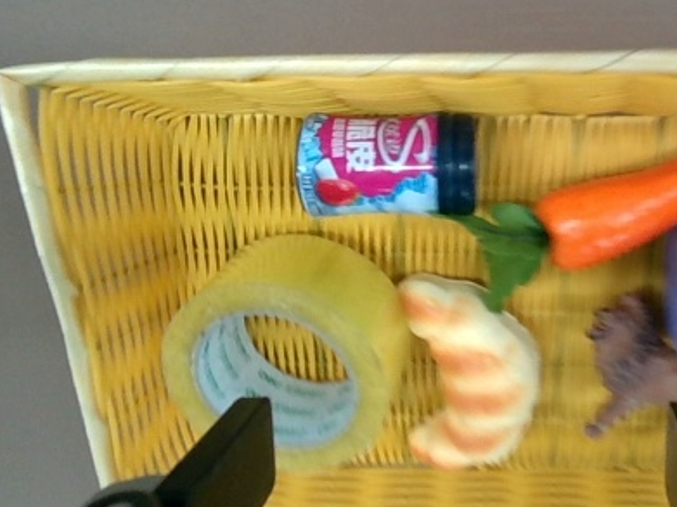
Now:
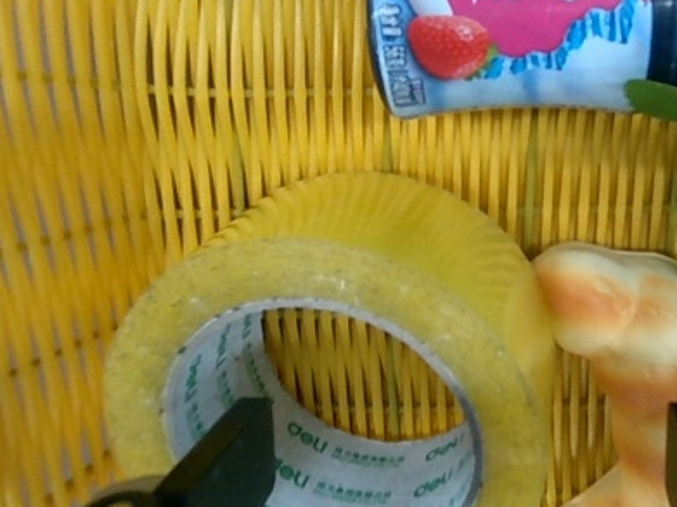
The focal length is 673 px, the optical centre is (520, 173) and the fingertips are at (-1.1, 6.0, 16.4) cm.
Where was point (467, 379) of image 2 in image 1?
[346, 353]
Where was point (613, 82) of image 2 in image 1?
[420, 209]
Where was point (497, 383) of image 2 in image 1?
[362, 355]
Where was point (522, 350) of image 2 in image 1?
[376, 338]
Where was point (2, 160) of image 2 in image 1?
[105, 230]
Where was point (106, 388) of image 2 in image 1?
[162, 352]
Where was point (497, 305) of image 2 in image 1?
[364, 315]
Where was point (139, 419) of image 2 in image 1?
[179, 368]
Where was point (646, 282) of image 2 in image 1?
[455, 300]
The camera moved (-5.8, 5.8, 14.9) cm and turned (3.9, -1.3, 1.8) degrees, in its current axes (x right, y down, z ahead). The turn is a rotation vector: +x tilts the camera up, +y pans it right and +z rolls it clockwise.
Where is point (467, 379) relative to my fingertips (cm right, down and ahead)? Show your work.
Same point in image 1: (346, 353)
Lens distortion: small
Without the rotation = (346, 353) rotated by (-3.9, 1.3, -1.8) degrees = (365, 407)
Shift in x = 365 - 467 = -102 px
Pixels from centre = 365 - 520 = -155 px
Depth = (focal length * move right - pixels from centre * move ahead) / shift = (673 * (-5.8) - (-155) * 14.9) / (-102) = (-3903.4 - (-2309.5)) / (-102) = -1593.9 / (-102) = 15.6 cm
Right of the camera = (x - centre x) * depth / focal length = (467 - 520) * 15.6 / 673 = -1.2 cm
Down from the camera = (y - centre y) * depth / focal length = (379 - 173) * 15.6 / 673 = 4.8 cm
From the fingertips = (right, down, depth) - fingertips = (-1.2, 4.8, 15.6) - (-1.1, 6.0, 16.4) = (-0.1, -1.2, -0.8) cm
Between the fingers? maybe
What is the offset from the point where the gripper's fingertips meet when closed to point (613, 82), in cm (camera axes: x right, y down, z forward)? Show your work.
Same point in image 1: (420, 209)
Lens distortion: small
Without the rotation = (420, 209) rotated by (-3.9, 1.3, -1.8) degrees = (437, 258)
Shift in x = 437 - 613 = -176 px
Pixels from centre = 437 - 520 = -83 px
Depth = (focal length * move right - pixels from centre * move ahead) / shift = (673 * (-5.8) - (-83) * 14.9) / (-176) = (-3903.4 - (-1236.7)) / (-176) = -2666.7 / (-176) = 15.2 cm
Right of the camera = (x - centre x) * depth / focal length = (613 - 520) * 15.2 / 673 = 2.1 cm
Down from the camera = (y - centre y) * depth / focal length = (82 - 173) * 15.2 / 673 = -2.1 cm
From the fingertips = (right, down, depth) - fingertips = (2.1, -2.1, 15.2) - (-1.1, 6.0, 16.4) = (3.2, -8.1, -1.2) cm
Between the fingers? no
